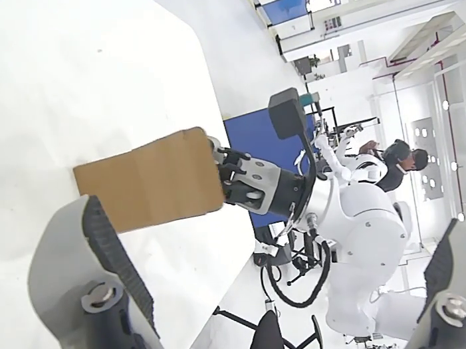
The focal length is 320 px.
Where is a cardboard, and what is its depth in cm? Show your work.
Location: (163, 181)
Opposite edges: (138, 148), (160, 223)
Size in pixels = sqrt((160 - 138)^2 + (223 - 148)^2) = 78 px
Physical size: about 7.9 cm
Distance from the camera = focal length * physical size / size in pixels = 320 * 7.9 / 78 = 32.4 cm
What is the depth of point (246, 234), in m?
0.854
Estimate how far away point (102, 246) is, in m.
0.084
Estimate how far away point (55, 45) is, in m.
0.351
